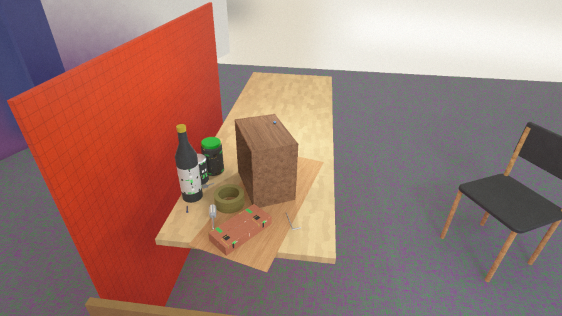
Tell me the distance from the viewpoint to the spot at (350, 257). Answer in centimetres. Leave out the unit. 218
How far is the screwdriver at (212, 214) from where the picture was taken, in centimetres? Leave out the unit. 114
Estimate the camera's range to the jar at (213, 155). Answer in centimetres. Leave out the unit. 130
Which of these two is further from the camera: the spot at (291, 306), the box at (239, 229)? spot at (291, 306)
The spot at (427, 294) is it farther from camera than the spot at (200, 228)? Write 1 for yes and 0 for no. 1
